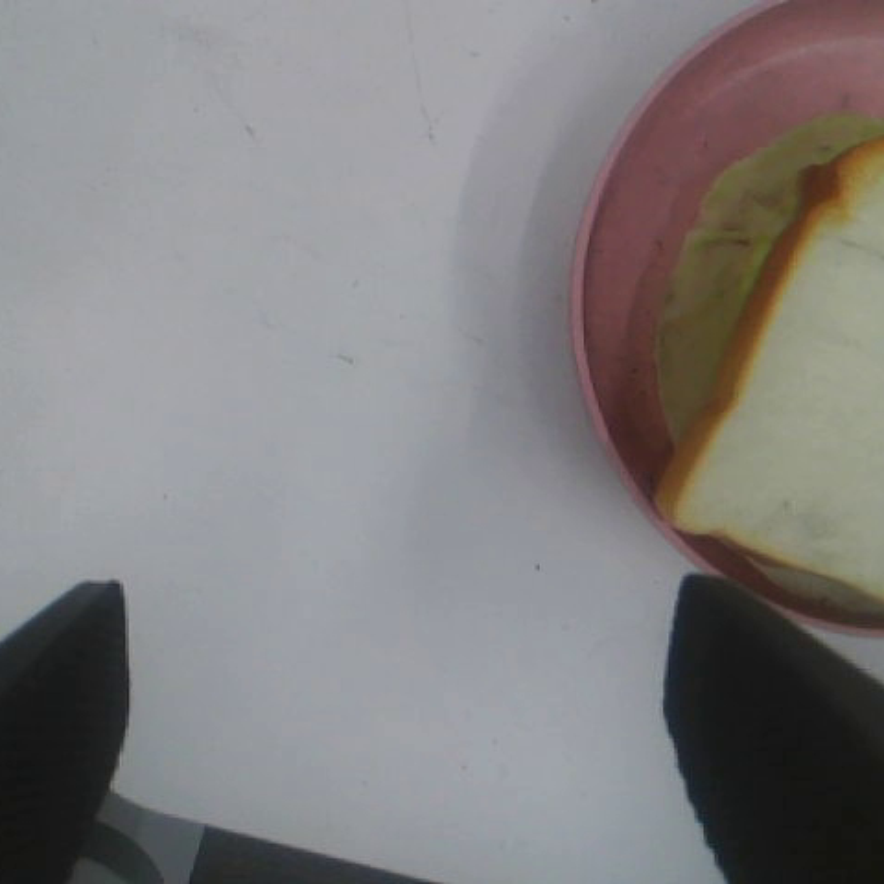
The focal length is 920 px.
Which way should you move, and how far in each direction, so you point directly at the shallow round pink plate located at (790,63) (cm)? Answer in a sentence.
Translate 13.5 cm right and 6.9 cm up.

